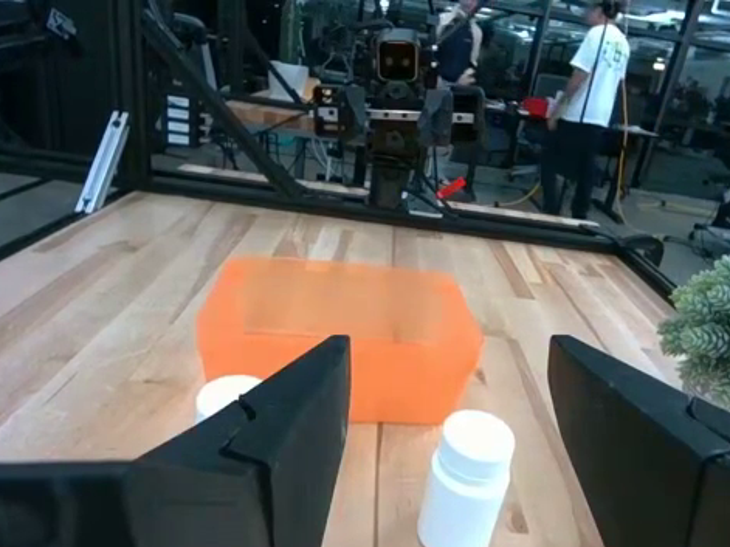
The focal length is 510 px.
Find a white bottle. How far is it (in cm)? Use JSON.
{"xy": [470, 462], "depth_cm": 23.1}
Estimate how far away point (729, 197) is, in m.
3.633
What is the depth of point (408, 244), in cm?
68.5
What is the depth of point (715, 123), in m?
3.846
